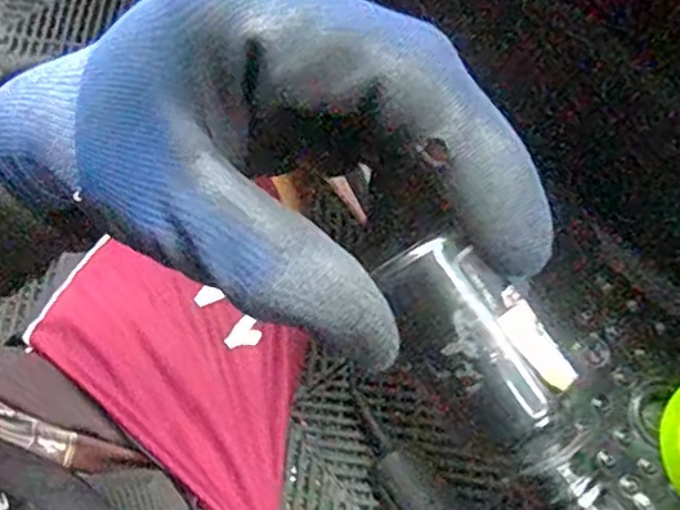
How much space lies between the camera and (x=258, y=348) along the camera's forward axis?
1.740ft

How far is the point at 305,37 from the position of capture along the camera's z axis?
0.511 ft

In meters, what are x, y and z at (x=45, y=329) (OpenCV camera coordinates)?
(-0.201, 0.051, 0.477)

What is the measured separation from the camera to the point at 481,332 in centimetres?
15.6

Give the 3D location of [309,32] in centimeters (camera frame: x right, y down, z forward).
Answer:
(-0.7, -4.6, 15.6)

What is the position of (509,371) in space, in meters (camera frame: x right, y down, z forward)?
(0.033, 0.024, 0.156)

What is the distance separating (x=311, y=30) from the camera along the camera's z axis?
156 mm

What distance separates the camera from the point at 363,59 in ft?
0.504

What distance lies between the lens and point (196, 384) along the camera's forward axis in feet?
1.599

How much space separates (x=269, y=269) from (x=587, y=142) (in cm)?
42.5

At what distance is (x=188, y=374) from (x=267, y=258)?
34.7 cm

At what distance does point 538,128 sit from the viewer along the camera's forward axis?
54.9cm

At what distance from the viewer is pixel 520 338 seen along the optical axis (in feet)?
0.519

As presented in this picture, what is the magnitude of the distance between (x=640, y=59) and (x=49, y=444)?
45.1 centimetres

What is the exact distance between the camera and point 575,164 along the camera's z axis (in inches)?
21.39

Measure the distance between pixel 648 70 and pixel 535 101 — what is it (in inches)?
2.68
